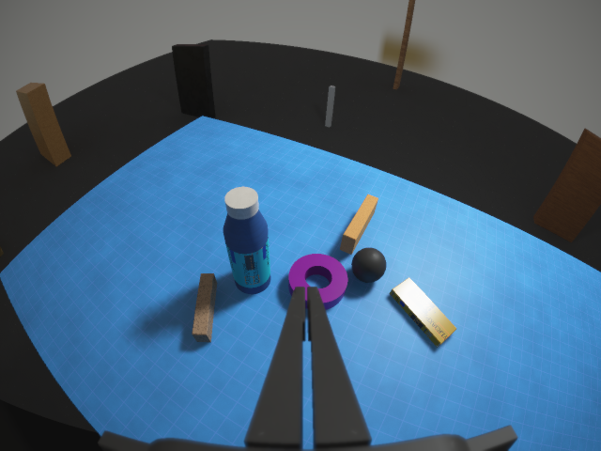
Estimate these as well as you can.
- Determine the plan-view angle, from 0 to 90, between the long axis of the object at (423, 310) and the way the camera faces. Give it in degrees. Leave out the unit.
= 35
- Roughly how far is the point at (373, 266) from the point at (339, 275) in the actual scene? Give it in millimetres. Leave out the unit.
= 41
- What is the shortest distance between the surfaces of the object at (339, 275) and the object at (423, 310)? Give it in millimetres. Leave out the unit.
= 56
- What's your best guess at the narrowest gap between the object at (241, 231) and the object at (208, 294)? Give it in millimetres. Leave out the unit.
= 22
